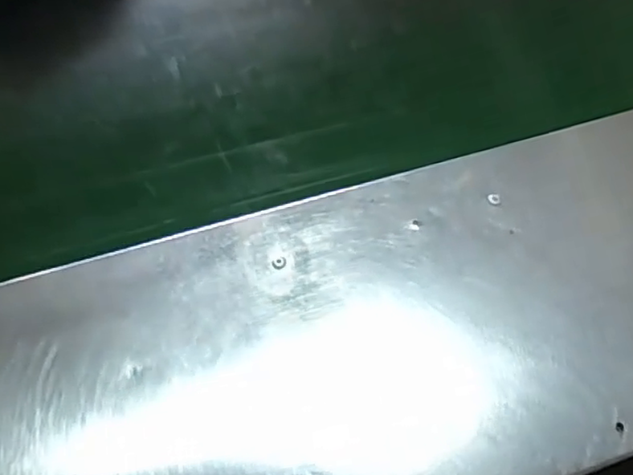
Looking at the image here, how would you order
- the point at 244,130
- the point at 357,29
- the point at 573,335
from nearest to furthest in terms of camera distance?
the point at 573,335 → the point at 244,130 → the point at 357,29

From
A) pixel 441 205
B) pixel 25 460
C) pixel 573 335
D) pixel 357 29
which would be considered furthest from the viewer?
pixel 357 29

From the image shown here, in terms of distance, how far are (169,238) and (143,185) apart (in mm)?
71

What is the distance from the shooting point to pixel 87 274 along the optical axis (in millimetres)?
405

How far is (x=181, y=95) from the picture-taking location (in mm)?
521

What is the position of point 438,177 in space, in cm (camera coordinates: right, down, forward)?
(8.8, -4.3, 46.0)

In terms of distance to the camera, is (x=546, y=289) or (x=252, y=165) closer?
(x=546, y=289)

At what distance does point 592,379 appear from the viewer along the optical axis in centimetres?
39.0

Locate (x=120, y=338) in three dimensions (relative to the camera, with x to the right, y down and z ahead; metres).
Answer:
(-0.117, 0.060, 0.395)

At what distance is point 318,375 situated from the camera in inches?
15.60

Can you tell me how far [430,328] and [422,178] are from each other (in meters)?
0.112

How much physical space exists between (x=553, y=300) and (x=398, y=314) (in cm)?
10.1

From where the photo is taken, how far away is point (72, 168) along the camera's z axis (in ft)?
1.629

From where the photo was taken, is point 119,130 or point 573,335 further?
point 119,130

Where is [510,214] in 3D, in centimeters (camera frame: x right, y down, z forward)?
(13.6, -1.6, 44.7)

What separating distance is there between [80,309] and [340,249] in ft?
0.543

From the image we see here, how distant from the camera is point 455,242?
1.428ft

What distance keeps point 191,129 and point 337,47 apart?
14.8 centimetres

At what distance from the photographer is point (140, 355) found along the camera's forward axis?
392 millimetres

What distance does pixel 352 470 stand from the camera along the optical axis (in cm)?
36.7

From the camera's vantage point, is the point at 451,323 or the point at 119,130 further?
the point at 119,130

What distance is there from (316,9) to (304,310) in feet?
0.971

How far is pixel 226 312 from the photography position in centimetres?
40.8
